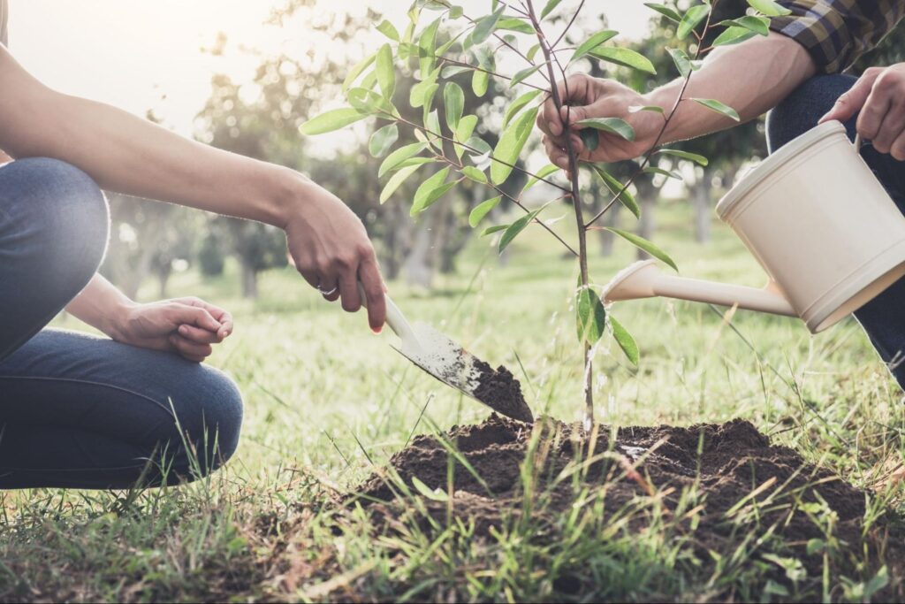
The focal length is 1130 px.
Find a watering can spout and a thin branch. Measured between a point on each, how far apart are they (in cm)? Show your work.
Watering can spout: pixel (692, 291), depth ≈ 105.0 cm
Thin branch: pixel (478, 152), depth ≈ 104.9 cm
Difference across the image ≈ 23.7 cm
Depth difference = 105.0 − 104.9 = 0.1 cm
Total distance = √(difference across the image² + depth difference²) = √(23.7² + 0.1²) = 23.7 cm
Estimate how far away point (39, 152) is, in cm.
98.2
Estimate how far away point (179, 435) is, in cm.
113.7
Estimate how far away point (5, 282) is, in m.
0.954
